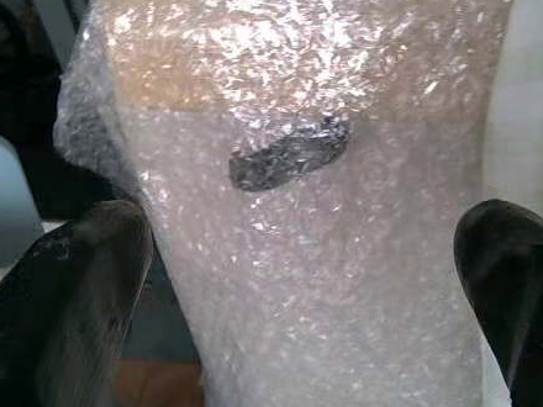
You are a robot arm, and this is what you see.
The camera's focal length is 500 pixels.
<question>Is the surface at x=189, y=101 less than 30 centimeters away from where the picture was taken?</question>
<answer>Yes</answer>
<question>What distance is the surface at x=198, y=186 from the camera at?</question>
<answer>21.5 centimeters</answer>
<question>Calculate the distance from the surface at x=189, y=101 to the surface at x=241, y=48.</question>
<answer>3.2 centimeters</answer>
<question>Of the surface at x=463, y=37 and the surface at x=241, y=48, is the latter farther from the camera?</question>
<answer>Yes</answer>
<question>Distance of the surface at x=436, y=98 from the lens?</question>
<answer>16.1 centimeters</answer>
